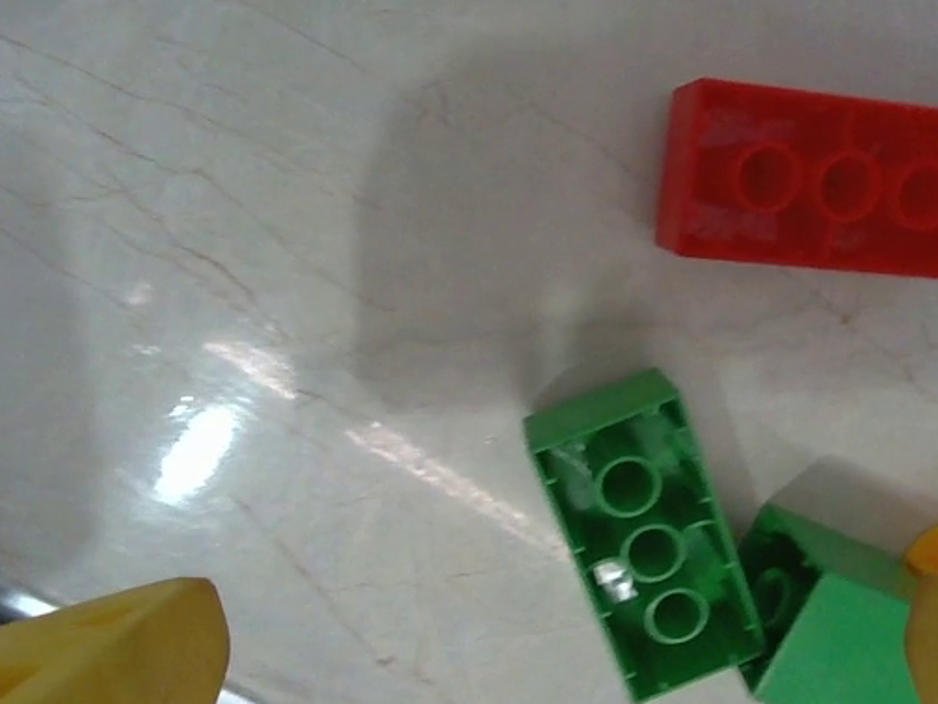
Operator: Is a left pan the correct fix for the red lego at pixel (784, 177) being off-centre?
Robot: No
Operator: Which edge should a side-to-side scan start from, left or right, if the green brick at pixel (830, 593) is meant to come after the green lego at pixel (615, 453)?
Robot: Left
Operator: Which way, right or left, should the view swing so the shot moves off the red lego at pixel (784, 177) and onto the green lego at pixel (615, 453)?
Robot: Left
Operator: Is the green brick at pixel (830, 593) neither left of the centre nor in the exact middle of the photo?
Robot: Yes
Operator: Picture a shutter sliding down over the image from the top. Which gets covered first: the red lego at pixel (784, 177) or the green brick at pixel (830, 593)?
Robot: The red lego
